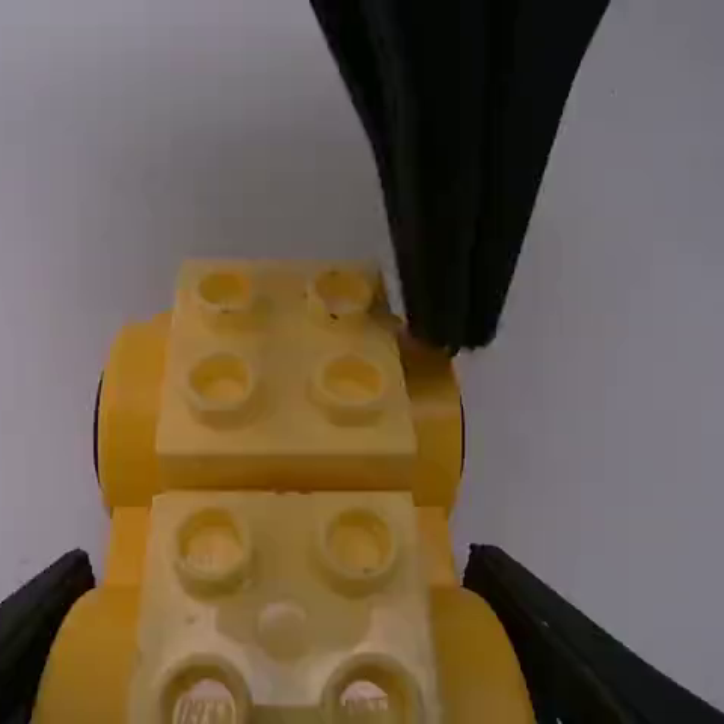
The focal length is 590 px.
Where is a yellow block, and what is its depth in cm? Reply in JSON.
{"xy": [285, 602], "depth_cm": 6.5}
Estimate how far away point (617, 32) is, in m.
0.239
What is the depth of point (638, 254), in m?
0.160
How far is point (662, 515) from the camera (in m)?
0.114
